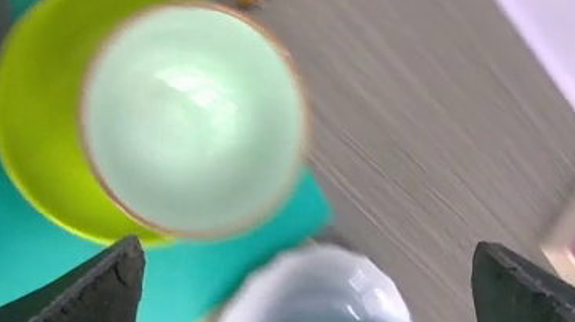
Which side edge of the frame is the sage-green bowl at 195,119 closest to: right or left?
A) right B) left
B) left
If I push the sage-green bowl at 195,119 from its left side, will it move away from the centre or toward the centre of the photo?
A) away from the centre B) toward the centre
B) toward the centre
